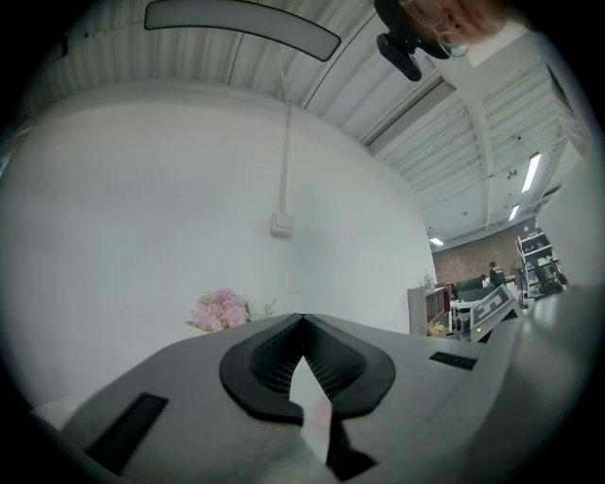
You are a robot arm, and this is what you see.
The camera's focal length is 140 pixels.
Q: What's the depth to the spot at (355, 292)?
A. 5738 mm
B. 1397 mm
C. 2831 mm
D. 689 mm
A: D. 689 mm
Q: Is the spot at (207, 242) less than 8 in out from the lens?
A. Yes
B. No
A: B. No
